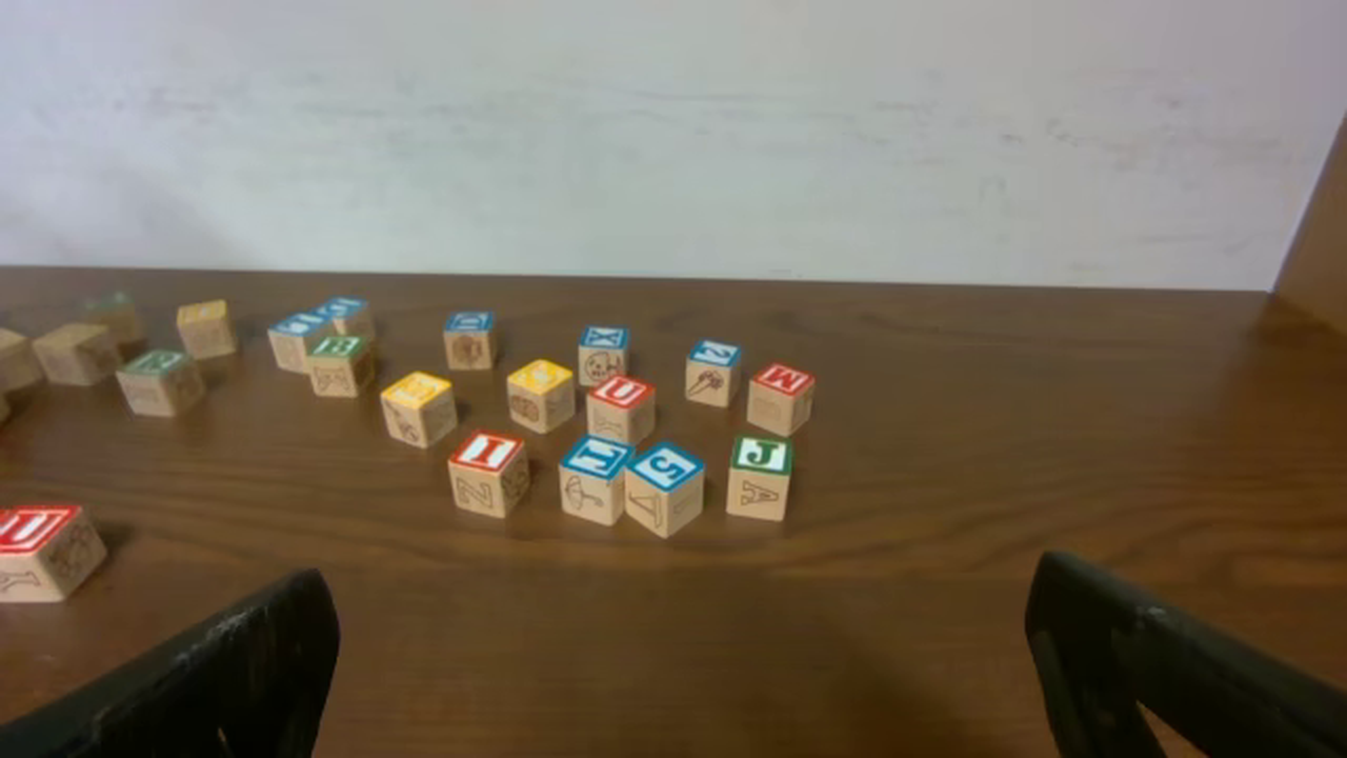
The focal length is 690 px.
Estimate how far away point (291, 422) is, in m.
0.42
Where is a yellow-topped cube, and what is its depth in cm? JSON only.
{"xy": [539, 388], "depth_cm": 40.0}
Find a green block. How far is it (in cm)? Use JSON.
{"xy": [765, 455], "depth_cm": 34.6}
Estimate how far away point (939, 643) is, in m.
0.29
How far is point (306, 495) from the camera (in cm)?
36.0
